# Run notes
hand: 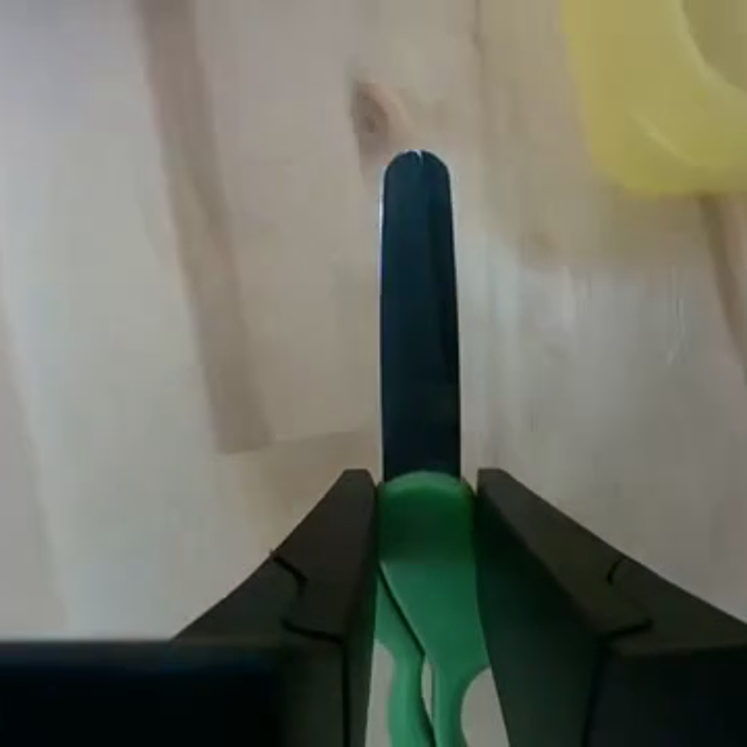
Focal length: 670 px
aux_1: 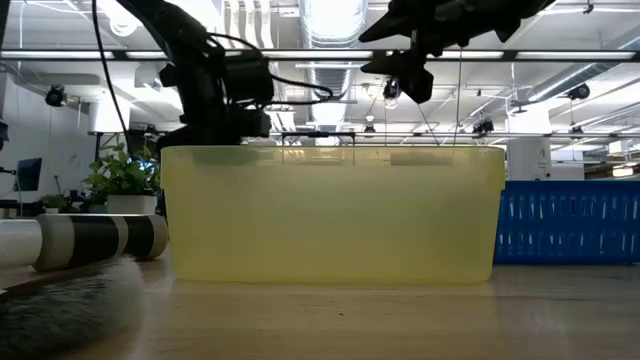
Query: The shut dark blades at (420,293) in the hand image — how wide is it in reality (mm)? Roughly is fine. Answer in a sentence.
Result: That'd be about 11mm.
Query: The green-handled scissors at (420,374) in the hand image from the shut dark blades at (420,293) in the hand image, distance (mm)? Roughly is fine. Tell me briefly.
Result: Roughly 12mm in a straight line.
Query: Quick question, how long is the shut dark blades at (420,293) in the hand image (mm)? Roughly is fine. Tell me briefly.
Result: Best guess, 46mm.
